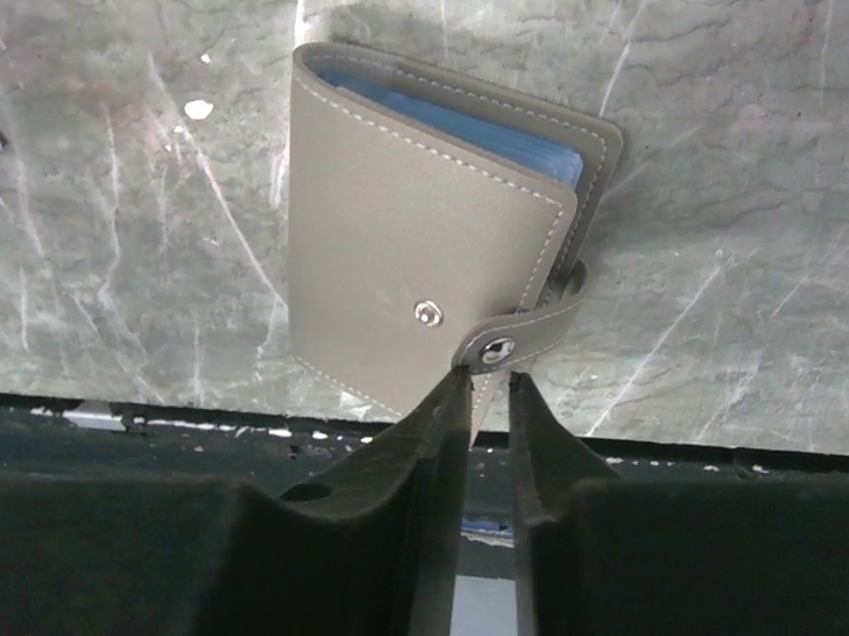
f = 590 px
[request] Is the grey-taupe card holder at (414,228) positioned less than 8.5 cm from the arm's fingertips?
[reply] yes
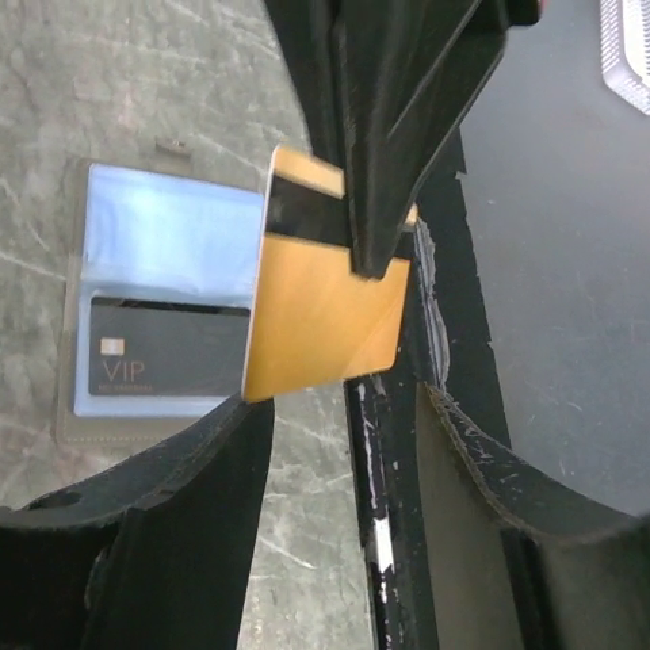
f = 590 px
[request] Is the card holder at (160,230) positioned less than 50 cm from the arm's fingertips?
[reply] yes
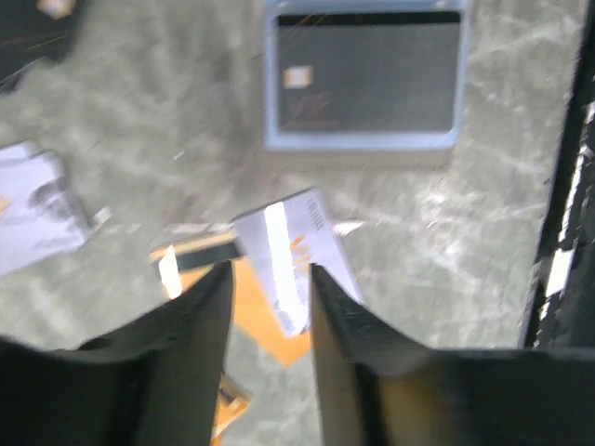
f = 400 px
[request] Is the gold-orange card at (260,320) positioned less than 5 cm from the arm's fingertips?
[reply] no
